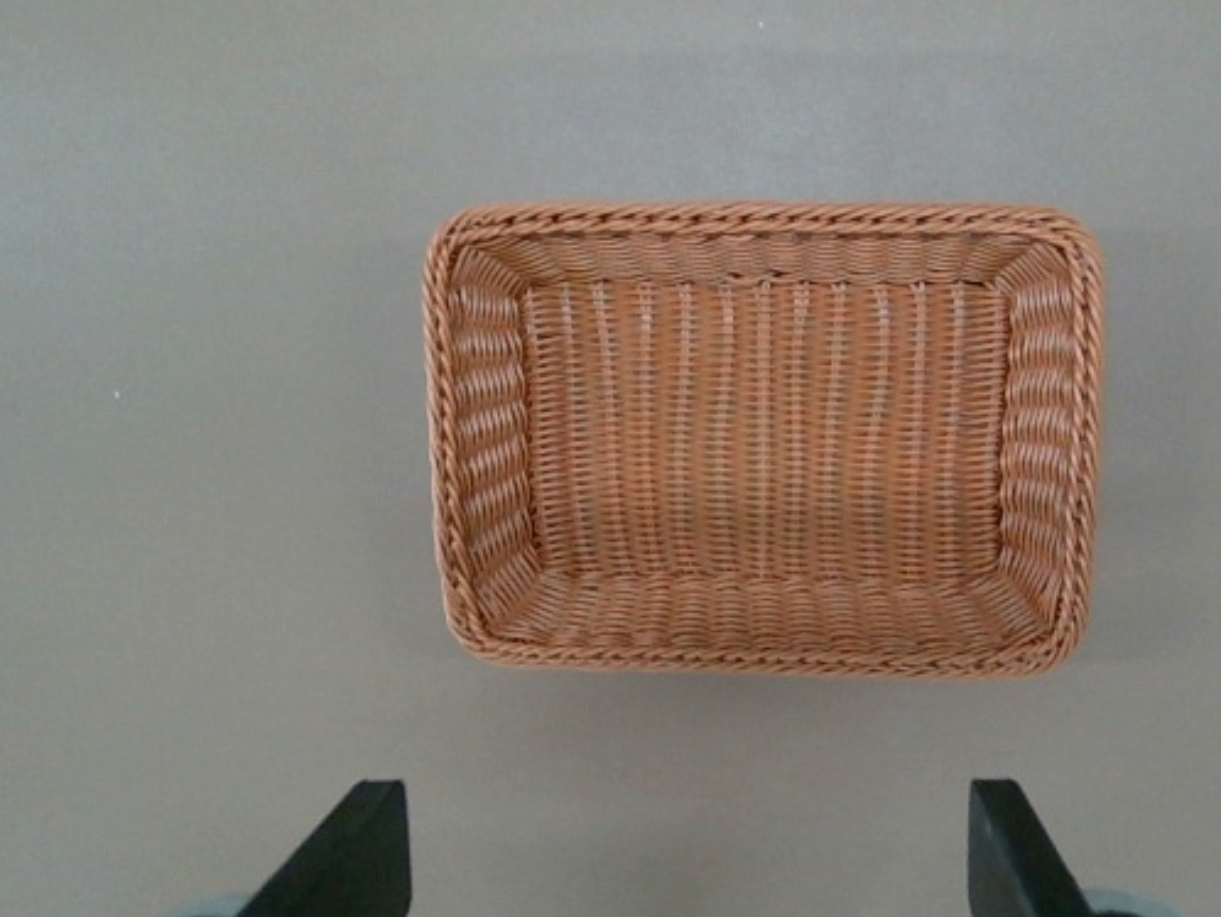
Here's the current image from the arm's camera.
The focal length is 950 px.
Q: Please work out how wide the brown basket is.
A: ~34.4cm.
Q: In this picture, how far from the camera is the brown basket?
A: ~55.0cm.
